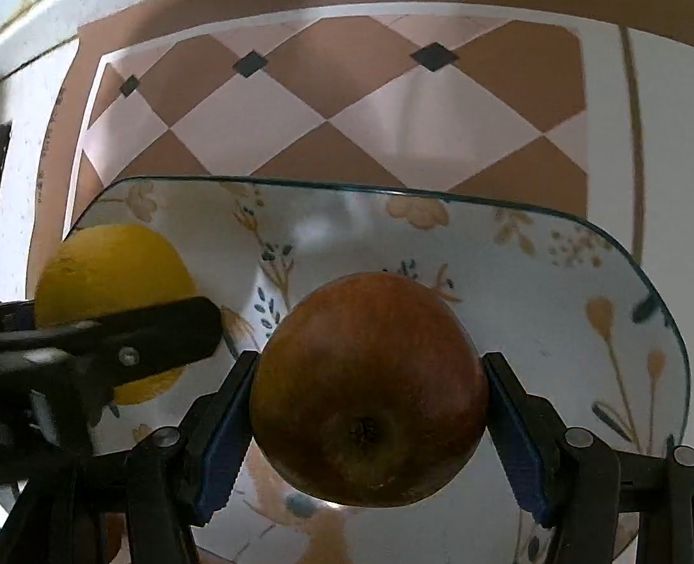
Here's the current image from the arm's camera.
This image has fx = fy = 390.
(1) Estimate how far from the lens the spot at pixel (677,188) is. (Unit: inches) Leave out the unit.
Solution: 4.4
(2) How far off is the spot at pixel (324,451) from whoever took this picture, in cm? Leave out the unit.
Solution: 8.1
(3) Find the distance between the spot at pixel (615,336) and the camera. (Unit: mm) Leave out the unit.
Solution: 106
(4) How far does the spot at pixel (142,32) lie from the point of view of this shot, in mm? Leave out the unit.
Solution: 179
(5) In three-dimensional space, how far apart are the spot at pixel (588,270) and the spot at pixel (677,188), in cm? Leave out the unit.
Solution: 6.4
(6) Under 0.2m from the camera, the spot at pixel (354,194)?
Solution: Yes.
